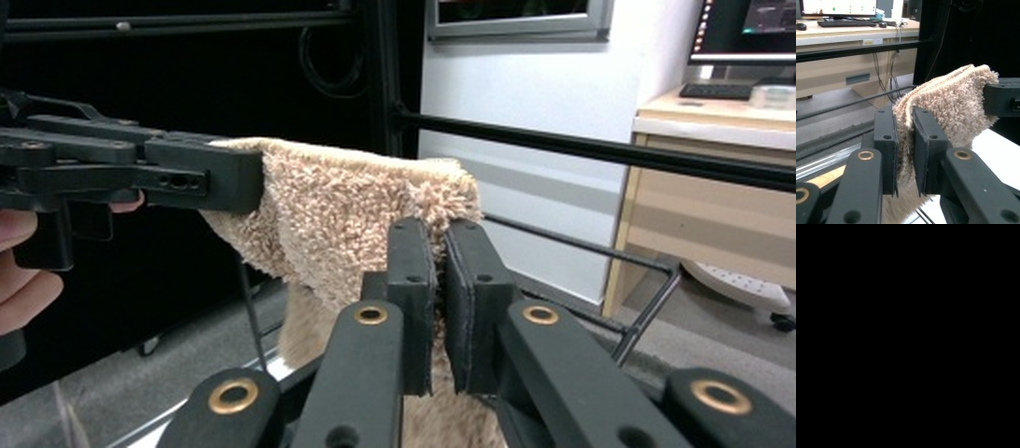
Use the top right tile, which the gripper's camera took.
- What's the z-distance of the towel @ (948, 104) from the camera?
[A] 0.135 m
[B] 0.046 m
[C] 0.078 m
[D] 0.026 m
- A
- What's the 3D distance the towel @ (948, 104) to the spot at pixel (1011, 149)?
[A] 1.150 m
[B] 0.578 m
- B
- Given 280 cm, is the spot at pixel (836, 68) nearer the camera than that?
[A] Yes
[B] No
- A
